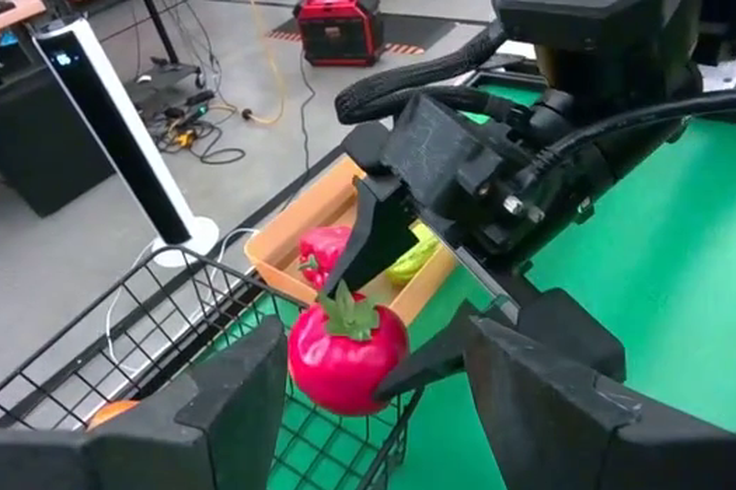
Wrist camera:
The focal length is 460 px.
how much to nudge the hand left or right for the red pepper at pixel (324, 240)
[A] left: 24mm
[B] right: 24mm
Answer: [A]
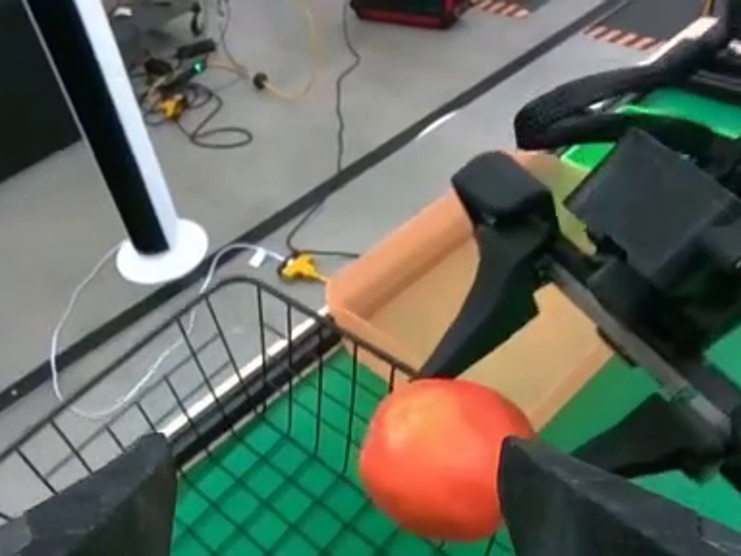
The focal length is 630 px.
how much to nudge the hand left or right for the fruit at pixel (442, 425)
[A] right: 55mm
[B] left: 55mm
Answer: [A]
